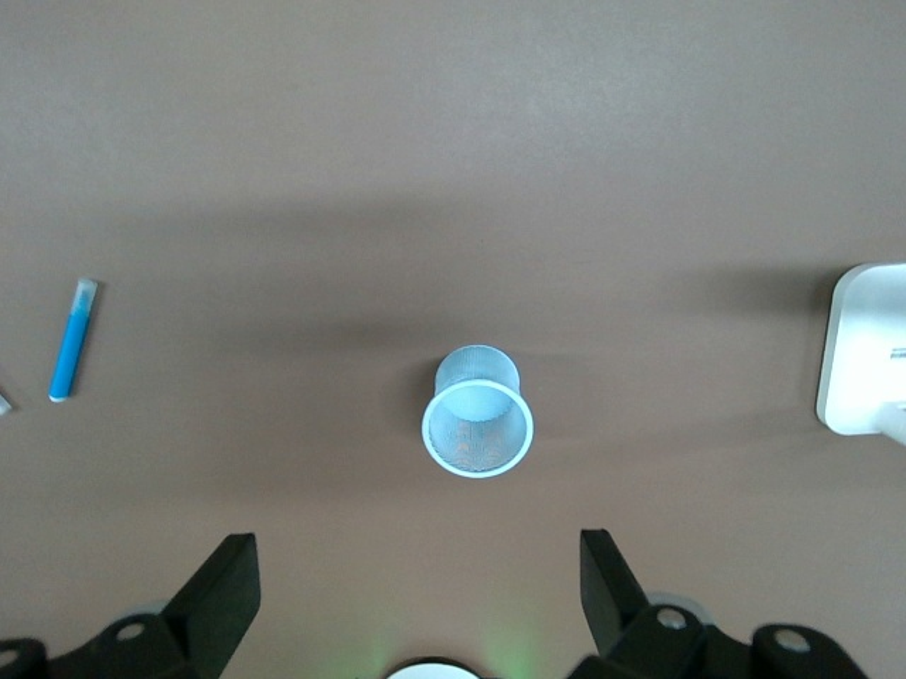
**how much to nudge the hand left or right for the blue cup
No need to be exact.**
Right: 3 cm

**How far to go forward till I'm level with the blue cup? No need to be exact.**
36 cm

